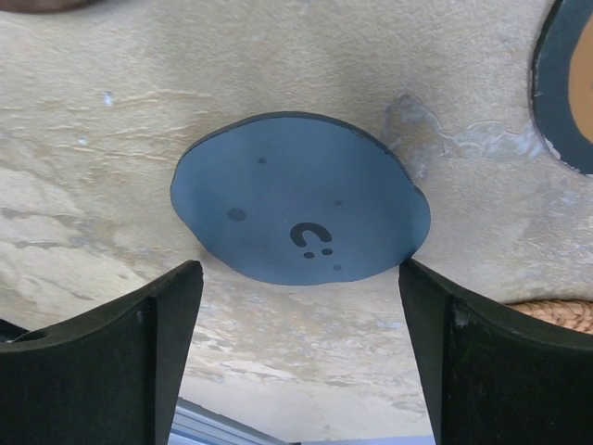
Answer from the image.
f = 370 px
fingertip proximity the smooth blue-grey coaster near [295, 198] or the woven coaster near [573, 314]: the smooth blue-grey coaster
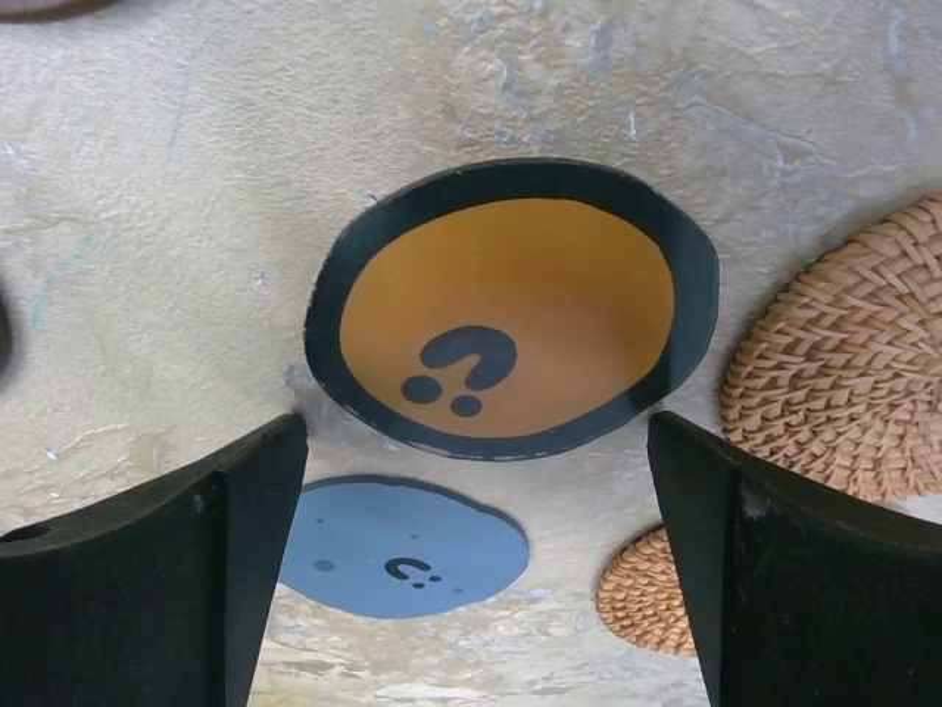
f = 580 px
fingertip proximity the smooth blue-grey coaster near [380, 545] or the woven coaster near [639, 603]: the smooth blue-grey coaster
